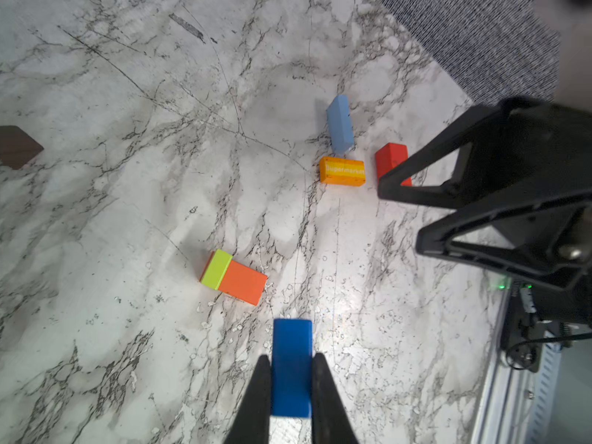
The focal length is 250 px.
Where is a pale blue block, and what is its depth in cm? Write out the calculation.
Location: (338, 111)
Endpoints: (335, 97), (344, 152)
Size in pixels = √((344 - 335)² + (152 - 97)²) = 56 px
Real size ≈ 6.6 cm
Depth = focal length · real size / size in pixels = 250 · 6.6 / 56 = 29.5 cm
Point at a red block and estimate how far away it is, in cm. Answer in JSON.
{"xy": [392, 154], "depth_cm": 31.7}
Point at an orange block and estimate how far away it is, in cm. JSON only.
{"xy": [244, 282], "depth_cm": 24.2}
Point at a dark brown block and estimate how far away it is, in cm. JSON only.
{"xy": [5, 142], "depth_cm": 20.1}
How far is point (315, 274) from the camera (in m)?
0.285
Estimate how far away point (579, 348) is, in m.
0.394
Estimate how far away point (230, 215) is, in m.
0.266
